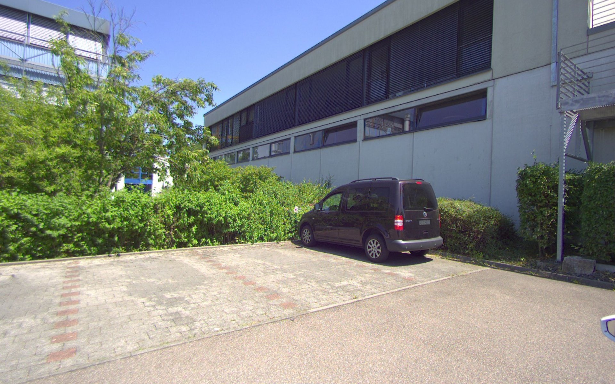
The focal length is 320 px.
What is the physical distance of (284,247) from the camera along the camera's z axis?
8663 millimetres

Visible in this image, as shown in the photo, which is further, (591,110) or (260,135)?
(260,135)

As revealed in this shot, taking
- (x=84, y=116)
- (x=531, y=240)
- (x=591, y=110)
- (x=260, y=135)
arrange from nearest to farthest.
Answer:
(x=591, y=110) → (x=531, y=240) → (x=84, y=116) → (x=260, y=135)

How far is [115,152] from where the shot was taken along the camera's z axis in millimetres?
9383

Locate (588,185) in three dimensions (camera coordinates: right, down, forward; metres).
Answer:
(5.33, -0.16, 6.04)

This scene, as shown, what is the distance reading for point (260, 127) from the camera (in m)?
22.5

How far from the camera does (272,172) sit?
1779 centimetres

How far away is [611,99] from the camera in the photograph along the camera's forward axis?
19.2 ft

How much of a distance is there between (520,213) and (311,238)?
16.7 feet

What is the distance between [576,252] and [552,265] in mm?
589

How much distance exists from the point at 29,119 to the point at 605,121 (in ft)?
44.9

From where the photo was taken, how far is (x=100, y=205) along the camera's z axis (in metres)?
7.07

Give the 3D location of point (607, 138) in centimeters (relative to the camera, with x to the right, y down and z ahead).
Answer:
(714, -128, 755)

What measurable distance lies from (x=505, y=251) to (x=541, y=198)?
142 centimetres

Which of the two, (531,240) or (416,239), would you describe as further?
(531,240)

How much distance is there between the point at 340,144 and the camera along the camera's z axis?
15.3 metres

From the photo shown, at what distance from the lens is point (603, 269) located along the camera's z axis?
579cm

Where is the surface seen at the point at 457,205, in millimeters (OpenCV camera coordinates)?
(3706, 268, 7914)

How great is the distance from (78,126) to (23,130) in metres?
1.60

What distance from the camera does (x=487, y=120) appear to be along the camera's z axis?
978cm

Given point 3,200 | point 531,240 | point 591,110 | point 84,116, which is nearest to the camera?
point 3,200

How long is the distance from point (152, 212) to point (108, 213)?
102 centimetres
